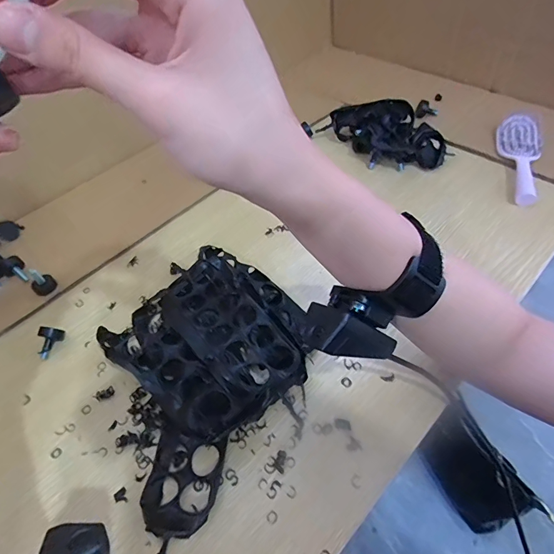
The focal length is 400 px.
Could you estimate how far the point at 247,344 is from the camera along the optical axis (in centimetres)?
36.8

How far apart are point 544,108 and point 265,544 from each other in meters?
0.70

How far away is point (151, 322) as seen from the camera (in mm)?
424

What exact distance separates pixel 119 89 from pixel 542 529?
118.9cm

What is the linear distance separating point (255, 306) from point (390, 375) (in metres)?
0.14

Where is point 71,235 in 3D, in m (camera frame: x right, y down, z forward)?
(-0.270, -0.055, 0.521)

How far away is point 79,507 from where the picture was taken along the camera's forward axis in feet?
1.05

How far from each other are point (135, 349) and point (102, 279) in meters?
0.12

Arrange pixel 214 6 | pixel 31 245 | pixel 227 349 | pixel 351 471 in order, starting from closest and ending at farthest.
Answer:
pixel 214 6 → pixel 351 471 → pixel 227 349 → pixel 31 245

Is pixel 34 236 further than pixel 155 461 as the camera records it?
Yes

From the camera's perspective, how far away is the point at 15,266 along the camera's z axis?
1.590ft

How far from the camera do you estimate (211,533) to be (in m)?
0.30

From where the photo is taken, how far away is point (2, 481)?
0.34 m

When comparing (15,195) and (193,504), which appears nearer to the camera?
(193,504)

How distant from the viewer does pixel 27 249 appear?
524 millimetres

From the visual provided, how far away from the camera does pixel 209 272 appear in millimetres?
440

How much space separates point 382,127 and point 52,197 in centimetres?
48.9

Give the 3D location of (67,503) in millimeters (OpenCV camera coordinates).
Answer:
(-171, 184, 323)

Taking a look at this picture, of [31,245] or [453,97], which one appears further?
[453,97]

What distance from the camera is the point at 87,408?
379mm

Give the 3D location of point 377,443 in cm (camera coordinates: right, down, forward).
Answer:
(8.6, 14.1, 33.7)

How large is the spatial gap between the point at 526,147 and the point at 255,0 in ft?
2.49

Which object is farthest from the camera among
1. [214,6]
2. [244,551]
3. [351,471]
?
[351,471]
